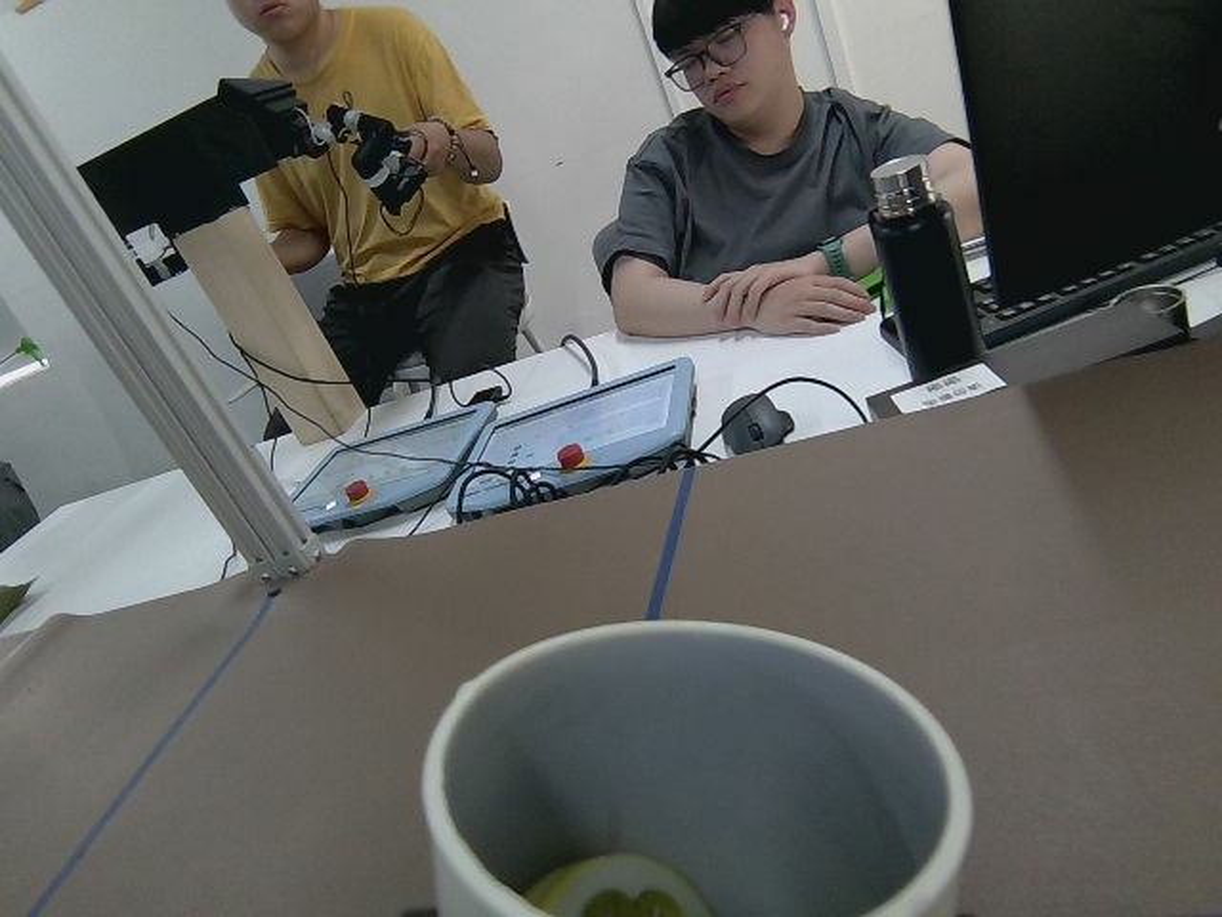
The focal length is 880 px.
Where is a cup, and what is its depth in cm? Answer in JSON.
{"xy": [739, 755], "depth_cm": 17.1}
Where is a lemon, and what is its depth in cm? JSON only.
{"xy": [617, 883], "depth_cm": 17.0}
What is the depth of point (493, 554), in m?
0.717
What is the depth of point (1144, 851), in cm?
32.5
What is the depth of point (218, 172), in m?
1.314
